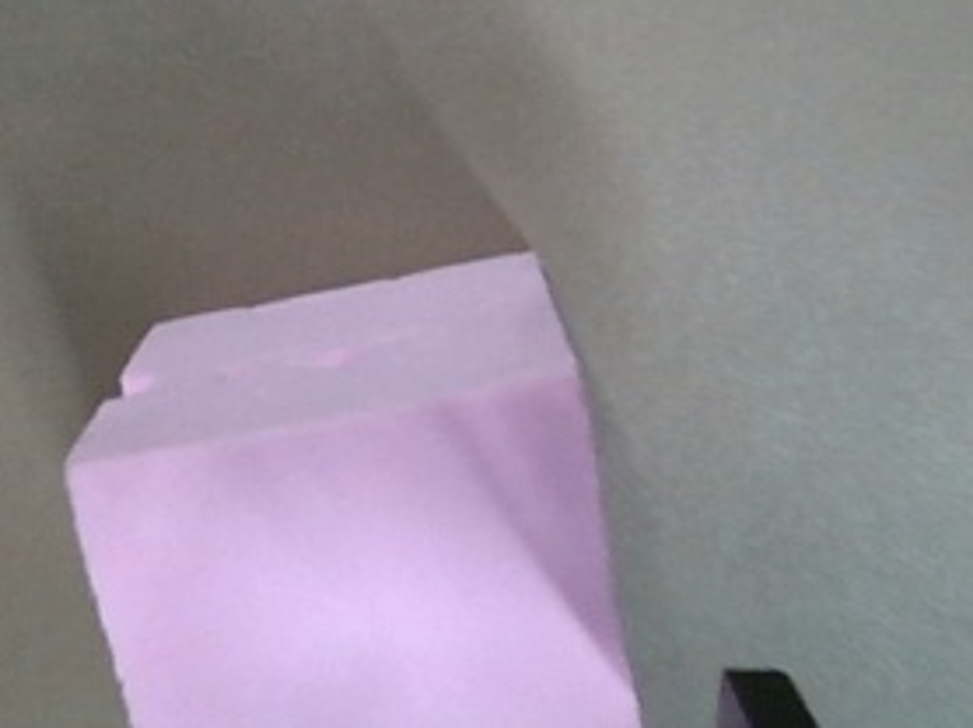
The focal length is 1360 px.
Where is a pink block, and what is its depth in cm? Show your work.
Location: (337, 488)
Edges: (107, 625), (602, 530)
Size in the image = sqrt((602 - 107)^2 + (625 - 530)^2) = 504 px
Physical size ≈ 6.0 cm
Distance = focal length * physical size / size in the image = 1360 * 6.0 / 504 = 16.2 cm
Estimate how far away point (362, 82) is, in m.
0.207
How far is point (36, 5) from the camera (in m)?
0.206
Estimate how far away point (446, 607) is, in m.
0.161
